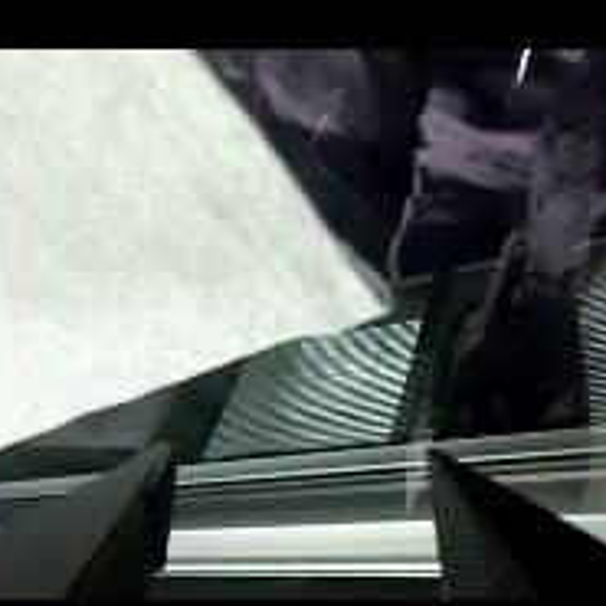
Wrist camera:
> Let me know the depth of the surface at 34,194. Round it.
approx. 9 inches
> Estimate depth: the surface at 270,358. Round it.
approx. 11 inches
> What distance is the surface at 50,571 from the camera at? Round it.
approx. 4 inches
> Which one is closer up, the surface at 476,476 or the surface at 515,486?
the surface at 476,476
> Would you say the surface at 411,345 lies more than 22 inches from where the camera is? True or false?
false
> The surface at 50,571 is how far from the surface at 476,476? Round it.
approx. 3 inches
